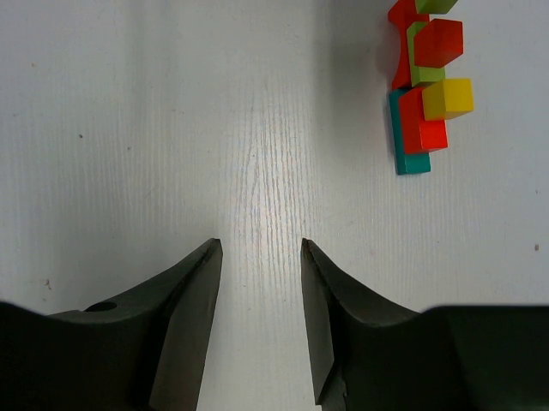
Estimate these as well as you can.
Measure how far the yellow cube is from the gripper's fingertips.
19.0 cm.
What's the sideways correction so the jaws line up with the teal bar at (416, 163)?
12.9 cm to the right.
How much distance separates the camera from the teal bar at (416, 163)?
29.1 cm.
